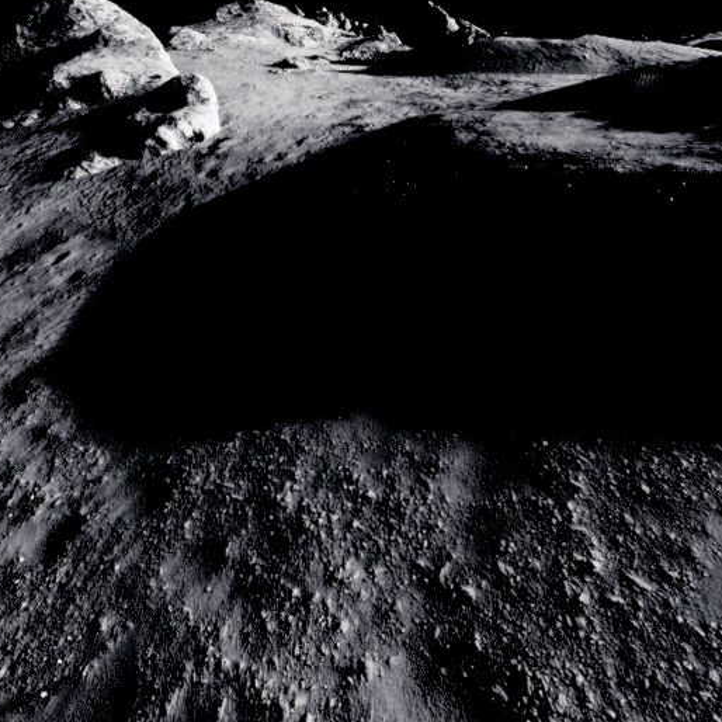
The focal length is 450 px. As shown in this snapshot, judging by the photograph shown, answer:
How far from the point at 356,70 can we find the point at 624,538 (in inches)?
1785

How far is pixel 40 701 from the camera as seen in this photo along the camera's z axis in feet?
11.7

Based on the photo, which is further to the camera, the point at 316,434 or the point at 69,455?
the point at 69,455

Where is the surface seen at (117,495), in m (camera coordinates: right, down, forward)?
(-2.85, 1.61, 5.34)

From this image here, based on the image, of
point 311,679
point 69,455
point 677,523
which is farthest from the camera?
point 69,455

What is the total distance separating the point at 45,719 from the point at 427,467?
148 inches

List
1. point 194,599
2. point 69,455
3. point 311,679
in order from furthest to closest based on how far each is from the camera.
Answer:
point 69,455, point 194,599, point 311,679

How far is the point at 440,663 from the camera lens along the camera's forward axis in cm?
315

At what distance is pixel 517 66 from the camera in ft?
113

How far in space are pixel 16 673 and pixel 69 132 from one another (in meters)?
29.4

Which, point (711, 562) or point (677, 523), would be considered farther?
point (677, 523)

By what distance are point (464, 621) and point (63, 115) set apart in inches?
1394

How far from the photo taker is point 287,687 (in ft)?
10.6

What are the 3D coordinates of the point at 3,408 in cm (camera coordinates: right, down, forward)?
(-566, 80, 742)

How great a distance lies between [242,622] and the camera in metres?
3.67

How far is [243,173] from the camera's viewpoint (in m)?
17.4

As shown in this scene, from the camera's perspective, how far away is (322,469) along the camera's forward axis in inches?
188

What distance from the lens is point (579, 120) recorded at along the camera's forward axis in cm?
1142

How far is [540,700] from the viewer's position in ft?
9.33

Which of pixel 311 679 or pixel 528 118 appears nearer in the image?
pixel 311 679

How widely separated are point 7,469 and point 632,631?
24.1 ft

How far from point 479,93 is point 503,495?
3096cm

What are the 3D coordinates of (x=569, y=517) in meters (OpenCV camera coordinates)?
(1.85, 1.40, 3.79)
